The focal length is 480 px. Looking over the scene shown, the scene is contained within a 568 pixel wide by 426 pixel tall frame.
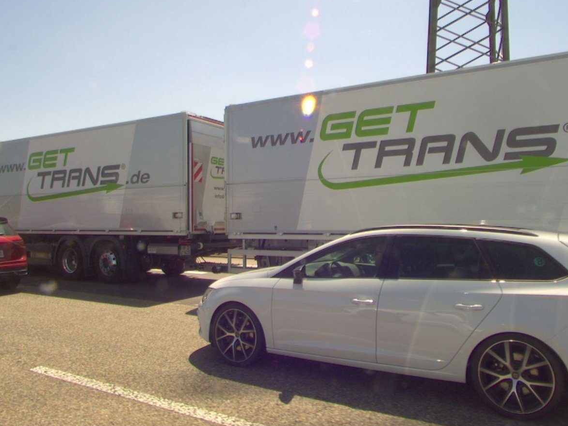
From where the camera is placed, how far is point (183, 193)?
9931 millimetres

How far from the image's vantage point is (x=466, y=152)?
23.0 ft

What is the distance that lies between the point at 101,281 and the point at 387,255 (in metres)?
9.00

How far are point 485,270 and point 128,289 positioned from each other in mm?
8242

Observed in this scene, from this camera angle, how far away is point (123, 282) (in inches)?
454

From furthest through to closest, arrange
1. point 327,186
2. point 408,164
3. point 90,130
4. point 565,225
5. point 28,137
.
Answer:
point 28,137
point 90,130
point 327,186
point 408,164
point 565,225

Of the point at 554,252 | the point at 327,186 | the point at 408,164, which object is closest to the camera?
the point at 554,252

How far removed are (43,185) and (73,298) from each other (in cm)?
460

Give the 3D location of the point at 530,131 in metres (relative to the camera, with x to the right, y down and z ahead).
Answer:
(3.42, -1.09, 6.58)

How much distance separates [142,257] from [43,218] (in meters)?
3.42

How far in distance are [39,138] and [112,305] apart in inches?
252

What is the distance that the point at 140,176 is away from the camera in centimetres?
1045

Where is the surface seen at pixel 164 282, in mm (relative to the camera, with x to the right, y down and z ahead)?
(-2865, 1596, 11466)

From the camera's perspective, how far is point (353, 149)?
7.96 meters

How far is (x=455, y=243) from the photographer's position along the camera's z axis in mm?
3940

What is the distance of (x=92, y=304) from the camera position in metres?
8.44

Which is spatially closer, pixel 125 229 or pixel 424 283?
pixel 424 283

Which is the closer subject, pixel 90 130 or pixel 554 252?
pixel 554 252

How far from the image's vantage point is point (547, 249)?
147 inches

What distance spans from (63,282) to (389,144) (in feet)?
28.0

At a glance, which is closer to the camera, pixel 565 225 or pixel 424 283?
pixel 424 283

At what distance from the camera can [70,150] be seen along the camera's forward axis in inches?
475

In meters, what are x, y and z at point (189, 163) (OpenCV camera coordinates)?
(-1.95, -0.99, 9.85)
